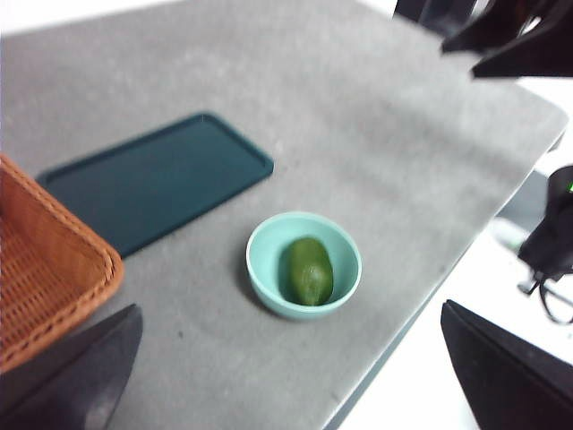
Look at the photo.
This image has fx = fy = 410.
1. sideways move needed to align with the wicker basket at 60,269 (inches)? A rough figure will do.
9in to the left
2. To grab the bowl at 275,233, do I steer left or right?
left
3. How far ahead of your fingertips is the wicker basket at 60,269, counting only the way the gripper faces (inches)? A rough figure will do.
10in
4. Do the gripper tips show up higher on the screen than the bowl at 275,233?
no
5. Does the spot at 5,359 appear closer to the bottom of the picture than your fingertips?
yes
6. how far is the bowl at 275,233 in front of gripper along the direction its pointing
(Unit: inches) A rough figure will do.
13in
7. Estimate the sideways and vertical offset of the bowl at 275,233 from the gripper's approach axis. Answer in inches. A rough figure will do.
1in to the left and 4in down
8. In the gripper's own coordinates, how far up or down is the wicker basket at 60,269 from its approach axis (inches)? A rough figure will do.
5in down
